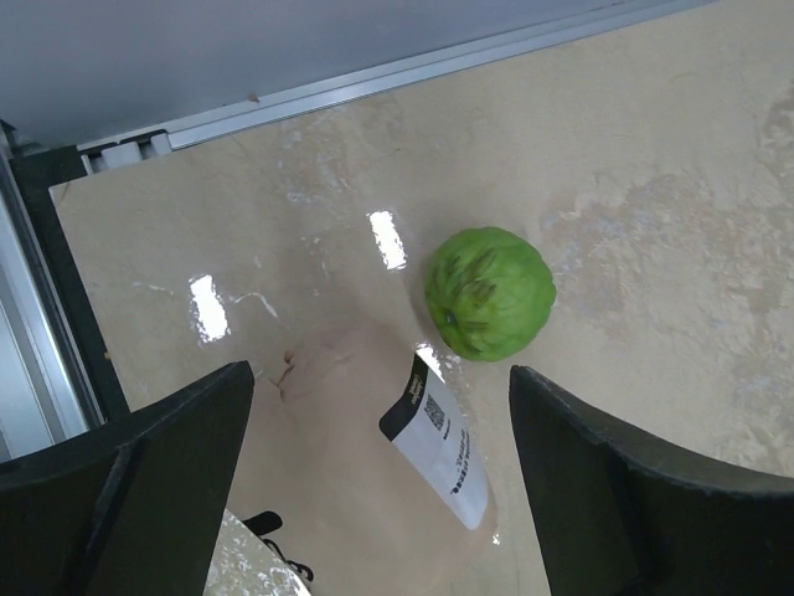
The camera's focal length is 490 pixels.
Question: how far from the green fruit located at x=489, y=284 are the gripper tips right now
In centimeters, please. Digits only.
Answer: 10.7

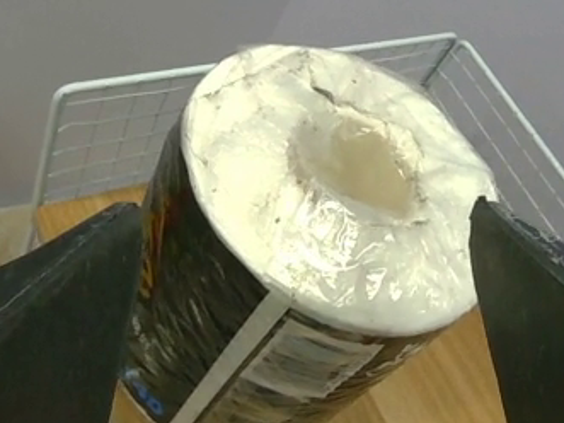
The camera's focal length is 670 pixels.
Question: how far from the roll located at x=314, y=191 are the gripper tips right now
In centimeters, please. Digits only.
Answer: 2.7

